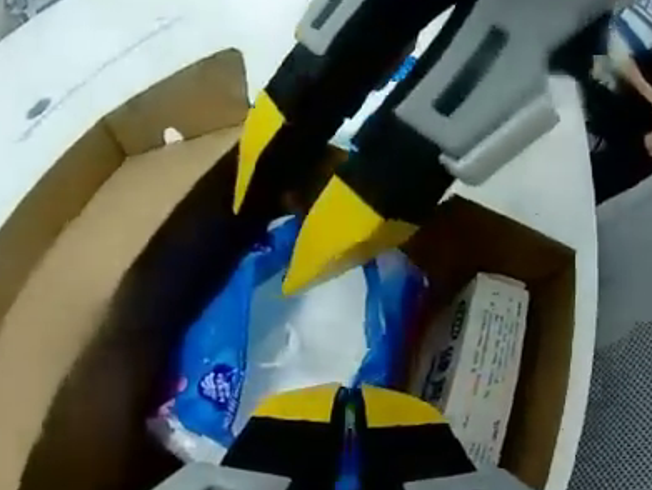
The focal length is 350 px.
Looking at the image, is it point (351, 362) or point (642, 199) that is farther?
point (642, 199)

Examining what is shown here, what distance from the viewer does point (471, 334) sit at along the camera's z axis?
0.417 ft

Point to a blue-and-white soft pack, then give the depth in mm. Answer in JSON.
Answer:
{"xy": [304, 339], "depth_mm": 133}

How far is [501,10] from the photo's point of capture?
2.43 inches

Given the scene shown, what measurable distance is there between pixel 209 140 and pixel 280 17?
349mm

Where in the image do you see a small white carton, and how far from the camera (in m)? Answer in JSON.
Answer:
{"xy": [476, 347], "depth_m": 0.124}

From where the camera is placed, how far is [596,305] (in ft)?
0.657

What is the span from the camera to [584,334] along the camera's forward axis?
18.9 centimetres

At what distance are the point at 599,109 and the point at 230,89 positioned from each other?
3.679ft

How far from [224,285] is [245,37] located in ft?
1.146

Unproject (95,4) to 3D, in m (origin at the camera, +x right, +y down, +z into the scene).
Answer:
(-0.497, -0.485, 0.484)

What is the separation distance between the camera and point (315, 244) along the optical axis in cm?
10.3

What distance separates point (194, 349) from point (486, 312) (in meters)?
0.119

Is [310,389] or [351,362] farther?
[351,362]

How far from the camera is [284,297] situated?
0.139 meters

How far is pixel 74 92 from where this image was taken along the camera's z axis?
12.14 inches

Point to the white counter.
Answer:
(2,105)

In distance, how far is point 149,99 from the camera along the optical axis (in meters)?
0.182

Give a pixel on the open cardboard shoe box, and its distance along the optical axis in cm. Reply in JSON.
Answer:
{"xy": [54, 289], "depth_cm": 13.7}

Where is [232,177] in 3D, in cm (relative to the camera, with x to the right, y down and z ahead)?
(-4.0, -2.9, 14.6)

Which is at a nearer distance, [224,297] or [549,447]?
[549,447]
